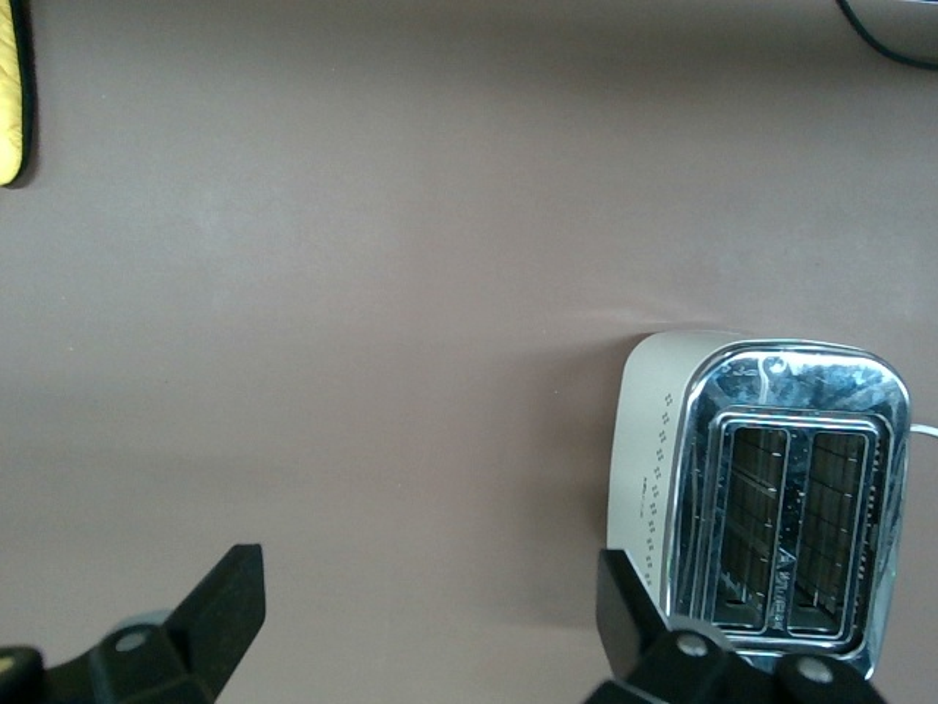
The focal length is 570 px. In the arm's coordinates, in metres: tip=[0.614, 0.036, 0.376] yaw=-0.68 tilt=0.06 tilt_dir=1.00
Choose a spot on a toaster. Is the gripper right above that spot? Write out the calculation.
Toaster: pixel (756, 480)
Going straight down, the gripper lands at: (460, 392)
Offset right in the image ≈ 0.207 m
Offset up in the image ≈ -0.044 m
Image right, in the arm's axes = (cos(yaw), sin(yaw)) = (cos(-0.68), sin(-0.68)) = (0.778, -0.629)
Image up, in the arm's axes = (-sin(yaw), cos(yaw)) = (0.629, 0.778)
Move = offset right × image right + offset up × image up = 0.207 × (0.778, -0.629) + (-0.044) × (0.629, 0.778) = (0.133, -0.164) m
Goal = tip + move = (0.614, 0.036) + (0.133, -0.164) = (0.747, -0.128) m
Distance to move = √(0.133² + (-0.164)²) = 0.211 m
Lined up (within 0.02 m)? 0.211 ≥ 0.02, so no
